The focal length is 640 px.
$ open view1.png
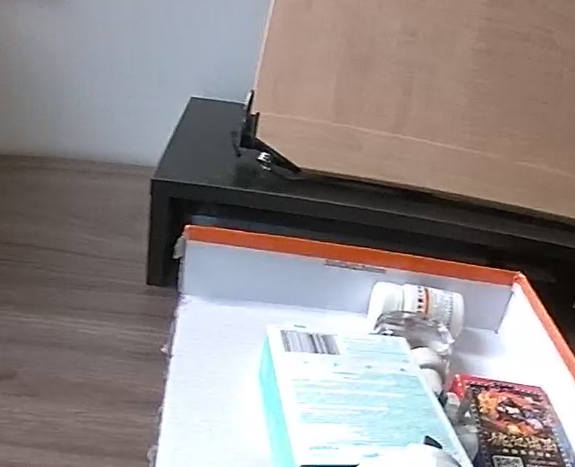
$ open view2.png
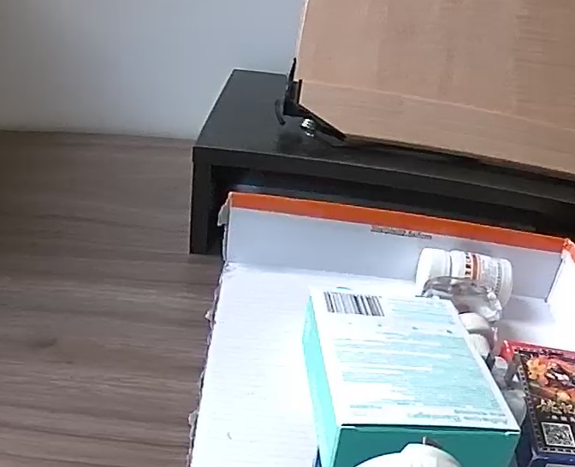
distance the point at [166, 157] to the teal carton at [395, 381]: 38.0 centimetres.
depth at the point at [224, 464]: 26.4 centimetres.
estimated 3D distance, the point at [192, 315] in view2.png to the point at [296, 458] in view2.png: 11.8 centimetres.
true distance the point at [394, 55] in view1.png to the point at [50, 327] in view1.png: 28.9 centimetres.
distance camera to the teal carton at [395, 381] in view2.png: 22.6 centimetres.
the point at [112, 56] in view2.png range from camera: 57.0 centimetres.
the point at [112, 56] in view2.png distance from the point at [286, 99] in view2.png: 24.8 centimetres.
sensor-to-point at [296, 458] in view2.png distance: 27.2 centimetres.
